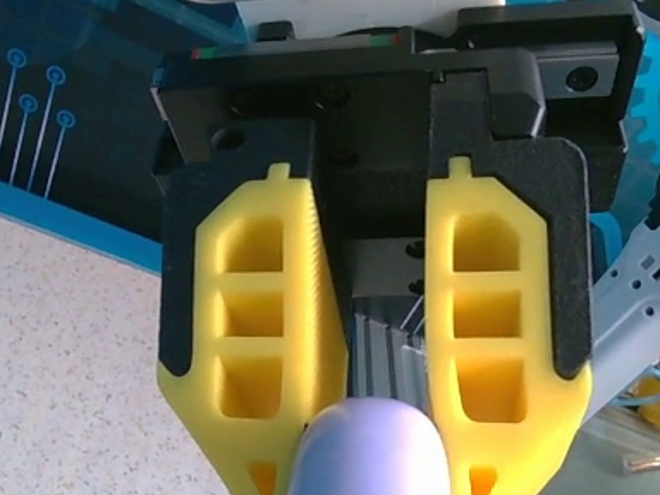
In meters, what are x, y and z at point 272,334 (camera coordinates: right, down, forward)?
(-0.010, 0.015, 0.117)

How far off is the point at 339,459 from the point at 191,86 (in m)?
0.082

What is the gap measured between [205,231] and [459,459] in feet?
0.186

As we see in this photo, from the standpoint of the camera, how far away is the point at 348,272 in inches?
6.43

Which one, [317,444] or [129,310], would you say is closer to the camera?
[317,444]

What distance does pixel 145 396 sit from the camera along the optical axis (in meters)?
0.562

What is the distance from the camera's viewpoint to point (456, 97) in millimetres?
119

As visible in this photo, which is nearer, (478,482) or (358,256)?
(478,482)

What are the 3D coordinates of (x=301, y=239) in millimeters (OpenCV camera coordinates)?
(-5, -1, 113)

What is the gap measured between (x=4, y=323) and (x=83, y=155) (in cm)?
21.7

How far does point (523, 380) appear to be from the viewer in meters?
0.101

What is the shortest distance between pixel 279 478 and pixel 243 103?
70 mm

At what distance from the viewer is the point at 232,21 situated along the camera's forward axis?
638 millimetres

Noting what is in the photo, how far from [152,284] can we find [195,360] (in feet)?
1.952

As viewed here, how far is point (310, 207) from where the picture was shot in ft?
0.383

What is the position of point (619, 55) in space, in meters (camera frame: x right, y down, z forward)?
(0.057, -0.038, 0.133)

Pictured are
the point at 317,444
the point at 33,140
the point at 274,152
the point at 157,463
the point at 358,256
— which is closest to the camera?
the point at 317,444

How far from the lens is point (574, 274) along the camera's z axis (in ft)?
0.341

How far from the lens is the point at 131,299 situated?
650 millimetres

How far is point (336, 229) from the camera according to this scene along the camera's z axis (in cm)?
14.8

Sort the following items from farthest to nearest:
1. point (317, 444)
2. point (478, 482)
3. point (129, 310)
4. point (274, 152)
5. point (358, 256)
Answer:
point (129, 310) → point (358, 256) → point (274, 152) → point (478, 482) → point (317, 444)

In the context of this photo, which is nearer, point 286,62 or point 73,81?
point 286,62
